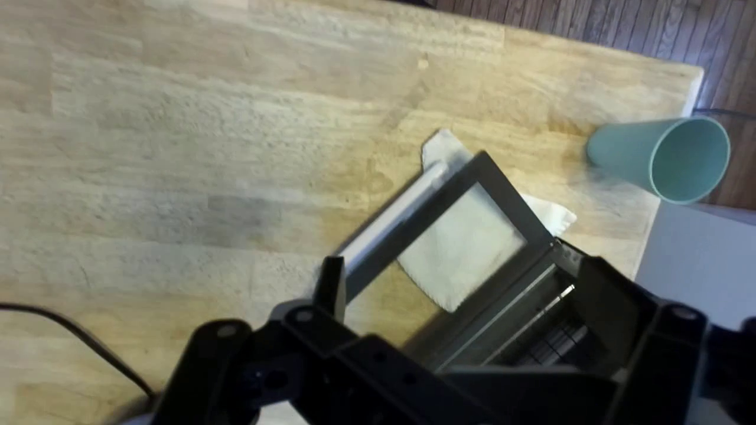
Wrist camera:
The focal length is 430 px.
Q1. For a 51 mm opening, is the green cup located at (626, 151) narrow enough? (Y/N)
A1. N

